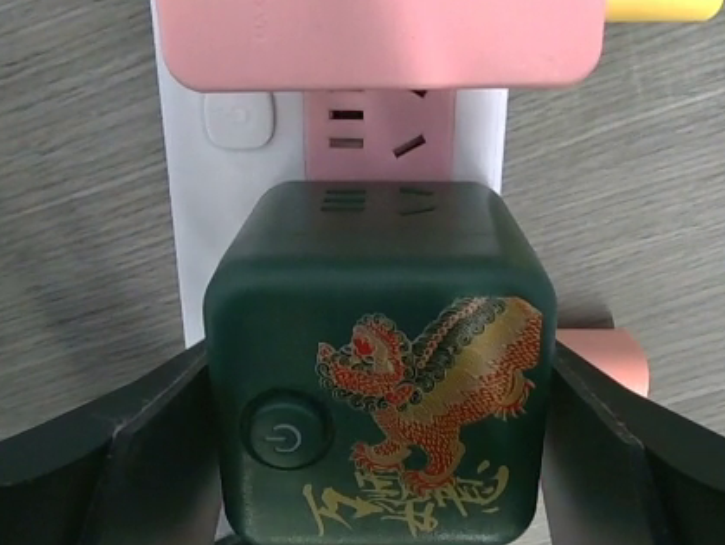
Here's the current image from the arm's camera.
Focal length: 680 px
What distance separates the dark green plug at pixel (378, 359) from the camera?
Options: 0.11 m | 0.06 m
0.11 m
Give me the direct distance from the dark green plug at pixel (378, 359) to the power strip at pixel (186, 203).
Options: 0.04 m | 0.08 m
0.08 m
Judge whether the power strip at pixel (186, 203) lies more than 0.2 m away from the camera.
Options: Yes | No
No
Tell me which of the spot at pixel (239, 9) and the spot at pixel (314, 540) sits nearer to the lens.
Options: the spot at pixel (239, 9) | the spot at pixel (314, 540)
the spot at pixel (239, 9)
